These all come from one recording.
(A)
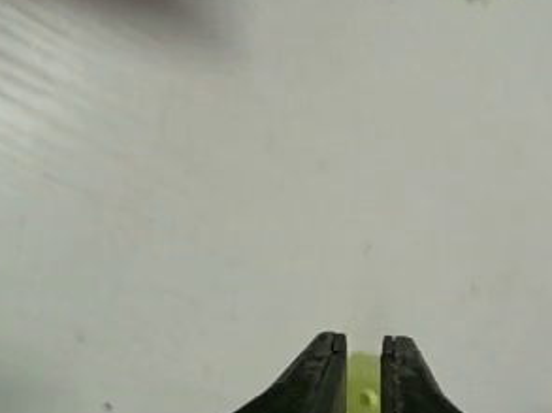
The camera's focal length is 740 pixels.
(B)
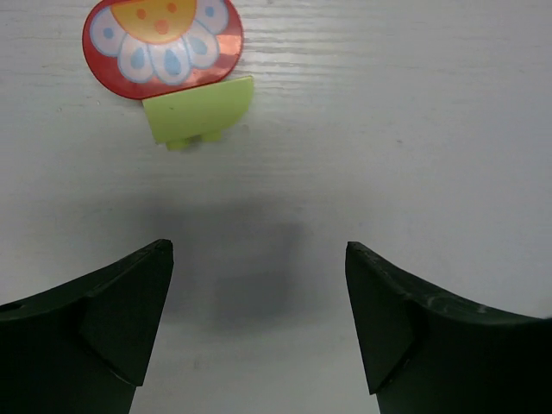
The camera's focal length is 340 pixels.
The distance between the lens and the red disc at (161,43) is 13.5 cm.
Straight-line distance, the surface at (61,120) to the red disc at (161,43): 7.1 cm.
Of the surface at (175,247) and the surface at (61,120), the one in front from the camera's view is the surface at (61,120).
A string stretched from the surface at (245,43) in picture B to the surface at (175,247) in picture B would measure 11.7 cm.
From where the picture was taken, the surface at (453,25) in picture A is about 37.5 cm away.
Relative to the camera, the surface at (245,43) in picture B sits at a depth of 17.0 cm.
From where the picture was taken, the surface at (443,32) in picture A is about 36.9 cm away.
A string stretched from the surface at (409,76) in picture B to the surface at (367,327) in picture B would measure 14.3 cm.
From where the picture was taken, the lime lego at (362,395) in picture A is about 33.2 cm away.
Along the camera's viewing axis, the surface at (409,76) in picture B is 18.8 cm out.
